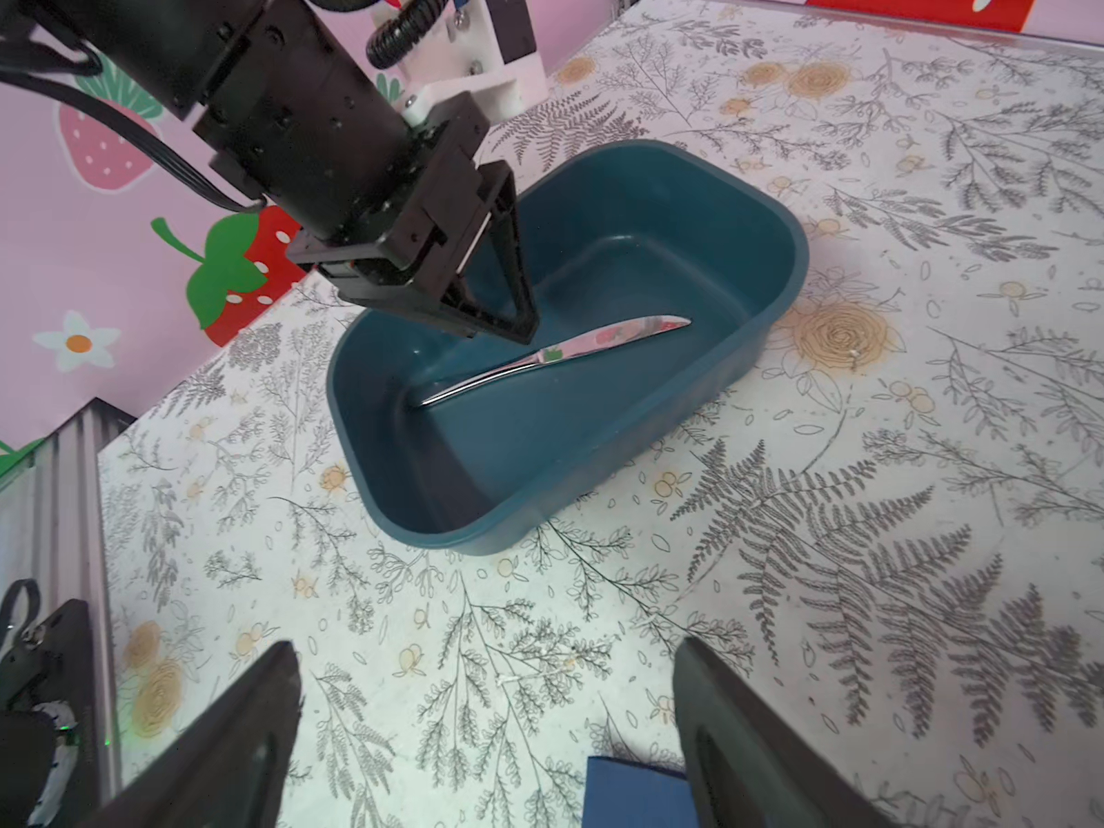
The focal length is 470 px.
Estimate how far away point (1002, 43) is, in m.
0.308
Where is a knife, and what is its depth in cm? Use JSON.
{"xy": [624, 332], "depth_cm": 29.4}
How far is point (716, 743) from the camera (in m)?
0.079
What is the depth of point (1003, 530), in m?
0.191
